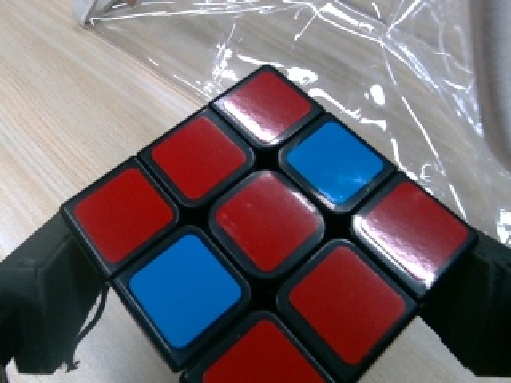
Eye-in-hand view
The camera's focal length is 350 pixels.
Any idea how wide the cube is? 1.5cm
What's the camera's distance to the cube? 5.6cm or so.
